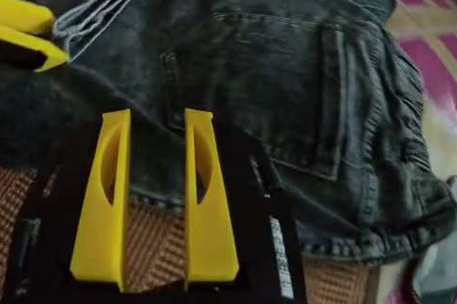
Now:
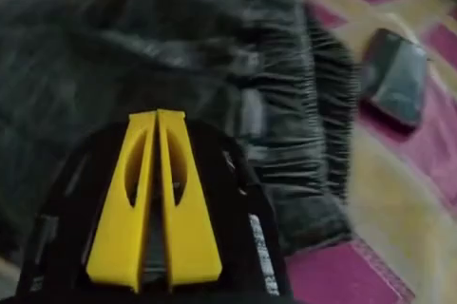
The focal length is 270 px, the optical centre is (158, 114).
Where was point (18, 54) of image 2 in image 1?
[9, 121]
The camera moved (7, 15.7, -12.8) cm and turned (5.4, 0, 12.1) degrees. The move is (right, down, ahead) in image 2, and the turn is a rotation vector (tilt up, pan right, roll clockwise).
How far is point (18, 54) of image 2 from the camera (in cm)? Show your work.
Same point in image 1: (9, 121)
Lens distortion: too large to triangulate
Depth ≈ 38.5 cm
